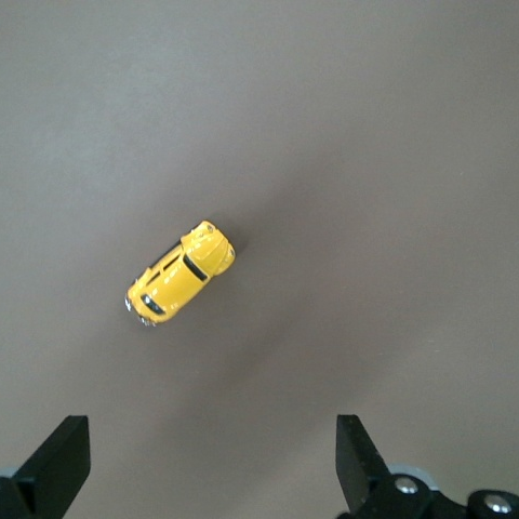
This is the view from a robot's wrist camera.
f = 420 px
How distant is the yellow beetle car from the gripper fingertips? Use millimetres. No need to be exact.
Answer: Around 224 mm.
